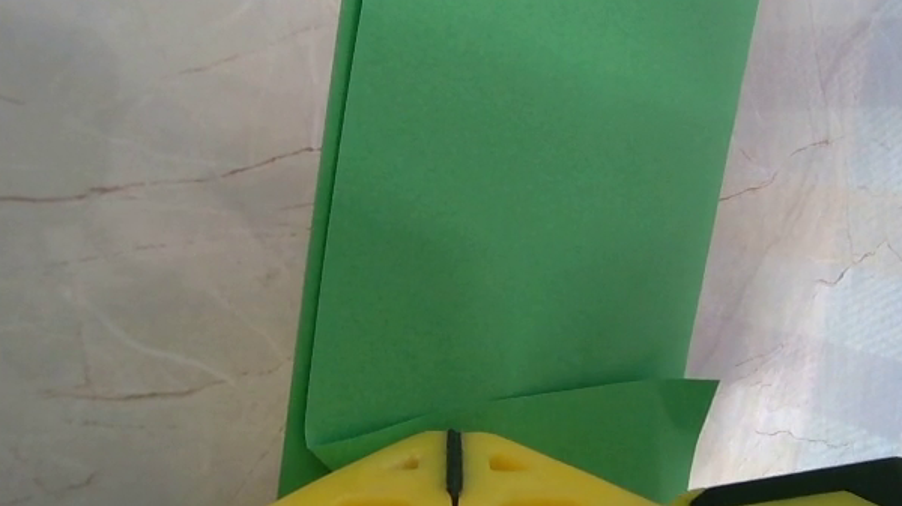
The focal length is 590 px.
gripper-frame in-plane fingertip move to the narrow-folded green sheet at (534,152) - right 0.5 inches; up 1.7 inches
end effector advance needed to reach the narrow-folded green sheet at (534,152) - 1.0 inches
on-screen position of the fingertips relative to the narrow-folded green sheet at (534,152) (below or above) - below
